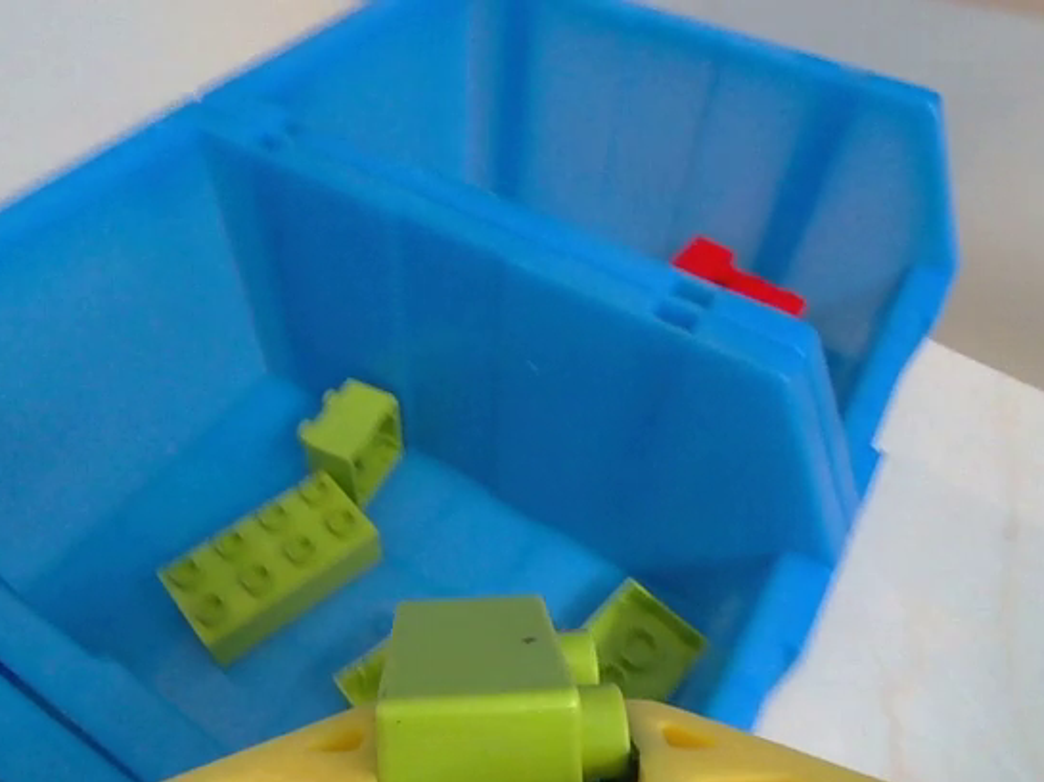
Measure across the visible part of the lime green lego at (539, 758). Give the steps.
Actual span ~ 2.6 cm
Endpoints: (378, 758), (629, 758)
Span in the image = 629 - 378 = 251 px
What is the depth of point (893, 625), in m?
0.262
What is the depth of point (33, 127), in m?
0.326
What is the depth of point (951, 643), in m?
0.259
